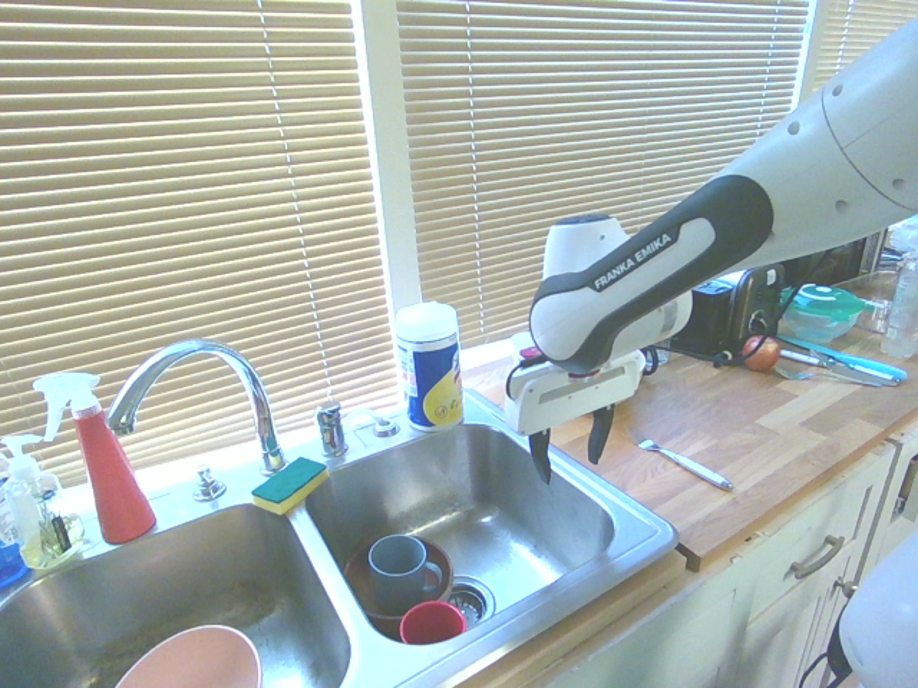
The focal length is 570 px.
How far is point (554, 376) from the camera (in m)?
0.687
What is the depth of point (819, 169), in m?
0.376
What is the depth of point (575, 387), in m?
0.715
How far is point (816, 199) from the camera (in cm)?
38.3
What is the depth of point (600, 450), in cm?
78.8
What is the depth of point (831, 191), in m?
0.377
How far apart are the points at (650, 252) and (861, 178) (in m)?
0.142
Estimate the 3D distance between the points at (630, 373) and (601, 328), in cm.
27.0
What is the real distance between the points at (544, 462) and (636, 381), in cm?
16.5
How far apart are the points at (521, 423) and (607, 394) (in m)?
0.136
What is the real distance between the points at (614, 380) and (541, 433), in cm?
12.1
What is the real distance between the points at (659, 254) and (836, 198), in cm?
12.0
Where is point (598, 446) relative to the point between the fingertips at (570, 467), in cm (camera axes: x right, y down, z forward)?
3.9, -3.0, -0.3
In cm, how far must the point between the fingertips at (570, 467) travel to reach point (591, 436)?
5.4
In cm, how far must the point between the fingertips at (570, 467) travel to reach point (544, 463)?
6.4
